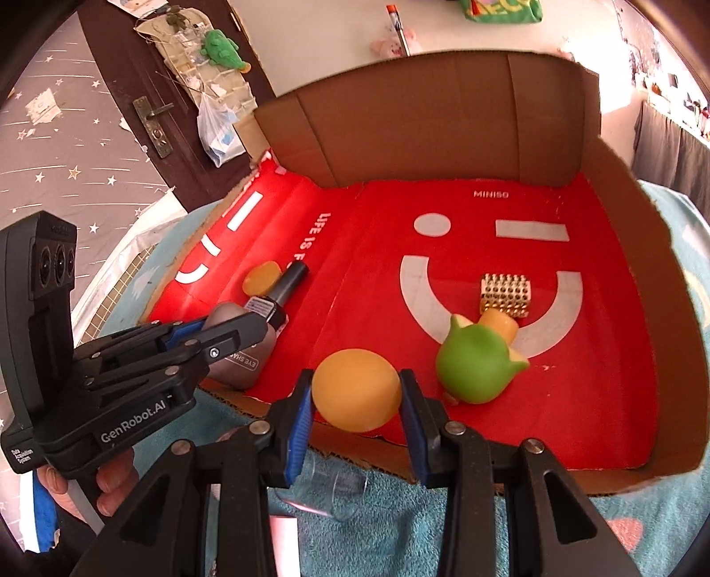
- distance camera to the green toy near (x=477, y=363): 11 centimetres
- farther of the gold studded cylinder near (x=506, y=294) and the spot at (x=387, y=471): the gold studded cylinder near (x=506, y=294)
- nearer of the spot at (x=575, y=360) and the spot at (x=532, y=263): the spot at (x=575, y=360)
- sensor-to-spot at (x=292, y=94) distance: 22 centimetres
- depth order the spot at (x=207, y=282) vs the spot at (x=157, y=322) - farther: the spot at (x=207, y=282)
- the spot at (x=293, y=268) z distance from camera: 22 centimetres
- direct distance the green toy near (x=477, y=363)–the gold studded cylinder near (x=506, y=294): 5 centimetres
